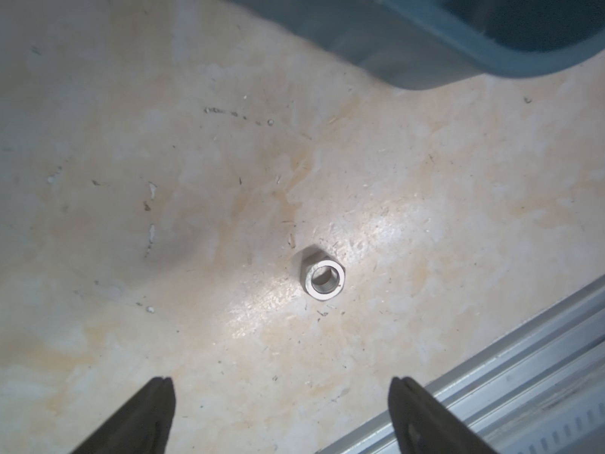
how far ahead of the gripper tips is the shiny silver nut along its axis
Options: 6.3 cm | 3.9 cm
6.3 cm
Please report the up or down distance, in the wrist camera image, between the gripper's pointing line and the shiny silver nut. (in centimetres)
Up 0.5 cm.
Left of the end effector or right of it, where's the shiny silver nut?
Options: left | right
right
